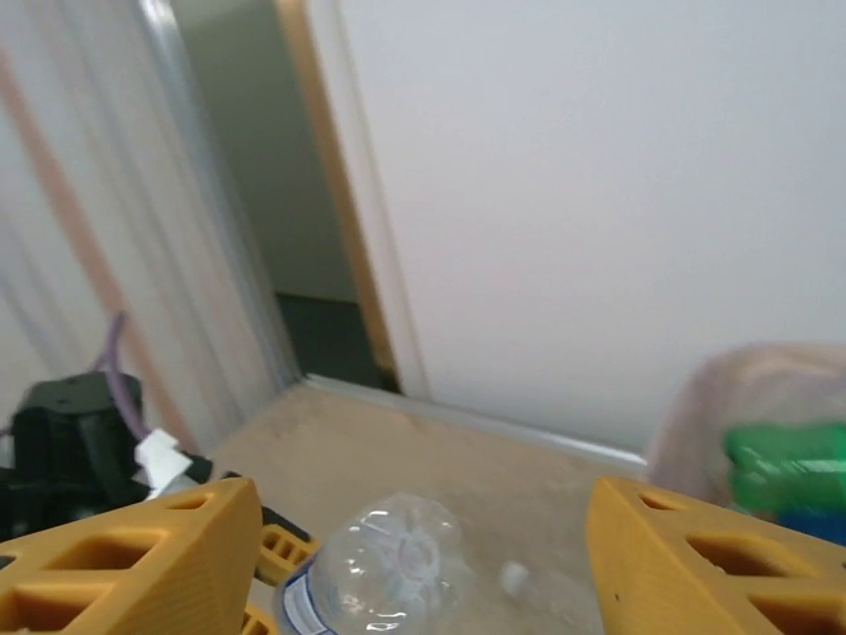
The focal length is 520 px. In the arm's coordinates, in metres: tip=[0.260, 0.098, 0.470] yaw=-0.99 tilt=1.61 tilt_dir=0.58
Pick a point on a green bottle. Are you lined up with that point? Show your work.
Green bottle: at (788, 466)
Spot straight below the gripper: below the image
Gap right in the image ≈ 0.207 m
Gap up in the image ≈ 0.203 m
Image right, in the arm's axes = (cos(yaw), sin(yaw)) = (cos(-0.99), sin(-0.99)) = (0.549, -0.836)
Image up, in the arm's axes = (-sin(yaw), cos(yaw)) = (0.836, 0.549)
Move = gap right × image right + gap up × image up = 0.207 × (0.549, -0.836) + 0.203 × (0.836, 0.549) = (0.283, -0.062) m
Goal = tip + move = (0.260, 0.098) + (0.283, -0.062) = (0.543, 0.036) m
Distance to move = √(0.283² + (-0.062)²) = 0.290 m
Lined up (within 0.02 m)? 0.290 ≥ 0.02, so no
